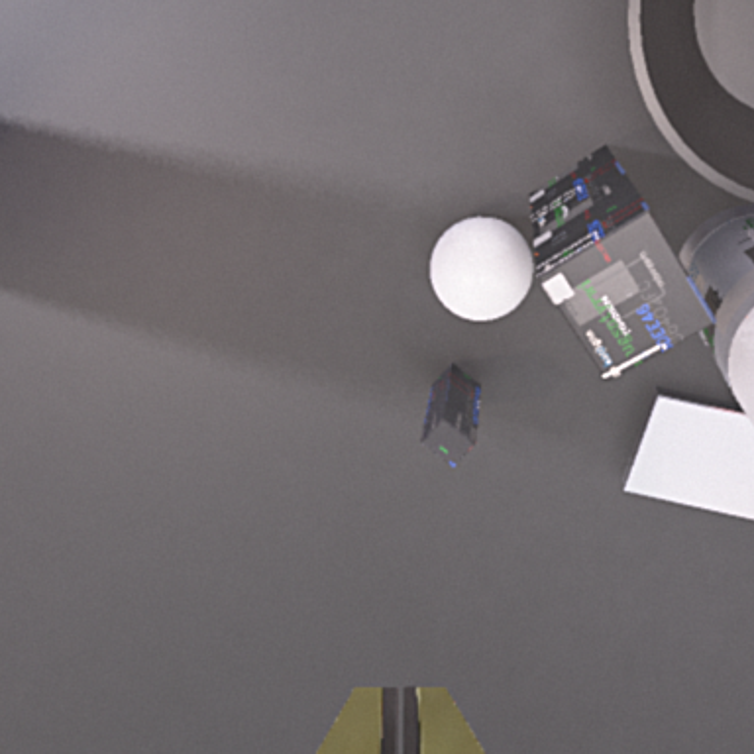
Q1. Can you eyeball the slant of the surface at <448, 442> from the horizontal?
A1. 0°.

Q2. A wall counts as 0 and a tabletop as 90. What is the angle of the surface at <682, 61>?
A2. 35°.

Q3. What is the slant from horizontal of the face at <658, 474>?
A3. 0°.

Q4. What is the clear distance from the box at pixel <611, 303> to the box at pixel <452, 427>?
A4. 0.071 m.

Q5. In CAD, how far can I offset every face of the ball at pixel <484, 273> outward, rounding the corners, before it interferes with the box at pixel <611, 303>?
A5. 0.010 m.

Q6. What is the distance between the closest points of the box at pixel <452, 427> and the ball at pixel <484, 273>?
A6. 0.033 m.

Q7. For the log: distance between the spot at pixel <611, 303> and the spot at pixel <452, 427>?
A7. 0.110 m.

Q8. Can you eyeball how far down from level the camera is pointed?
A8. 64°.

